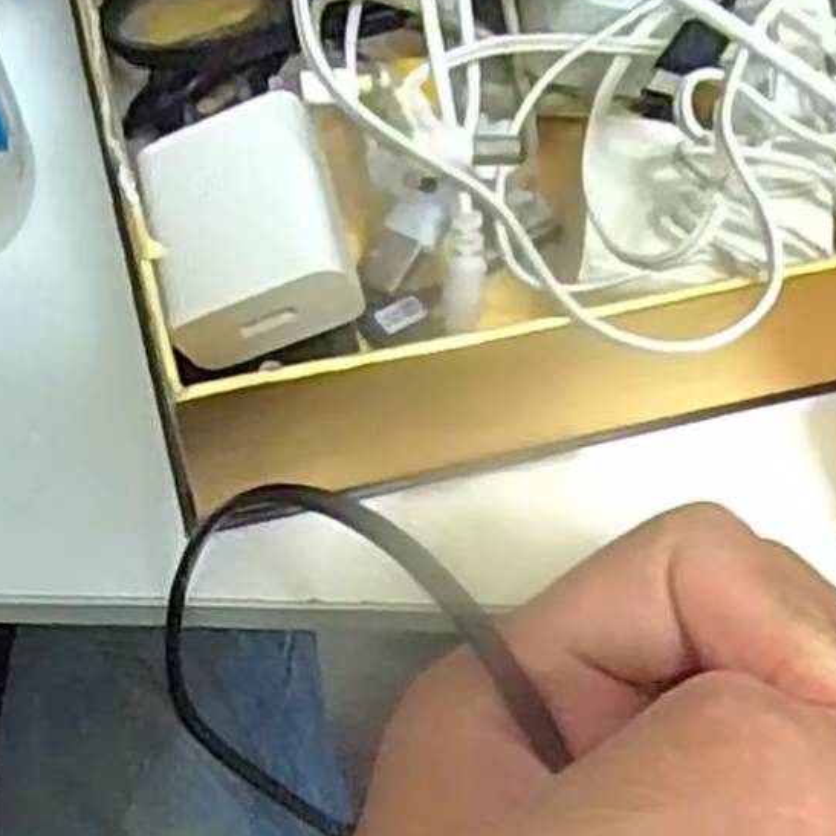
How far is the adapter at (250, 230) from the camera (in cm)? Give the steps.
Edge pixels: (204, 119), (281, 353)
Real span: about 5.0 cm
Apparent span = sqrt((281 - 204)^2 + (353 - 119)^2) = 246 px
Focal length: about 1220 px
Depth = focal length * real span / apparent span = 1220 * 5.0 / 246 = 24.8 cm
